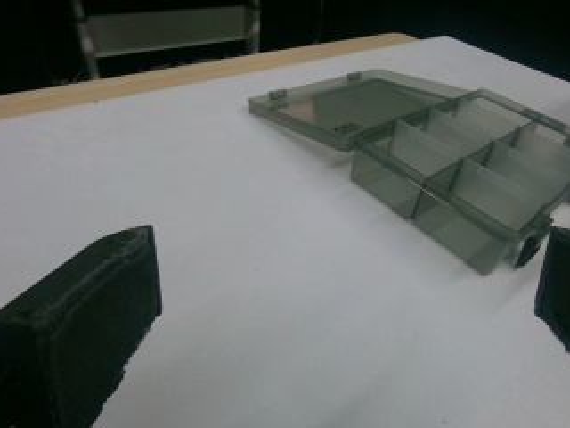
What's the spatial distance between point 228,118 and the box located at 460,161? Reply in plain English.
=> Straight line: 212 mm.
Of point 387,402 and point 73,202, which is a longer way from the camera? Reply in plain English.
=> Farther: point 73,202
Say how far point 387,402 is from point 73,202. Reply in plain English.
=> 233 mm or so.
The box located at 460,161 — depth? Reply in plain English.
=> 271 mm.
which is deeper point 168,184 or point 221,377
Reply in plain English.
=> Point 168,184, by depth.
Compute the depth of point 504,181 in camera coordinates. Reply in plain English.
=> Approximately 254 mm.
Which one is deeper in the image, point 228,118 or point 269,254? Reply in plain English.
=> Farther: point 228,118
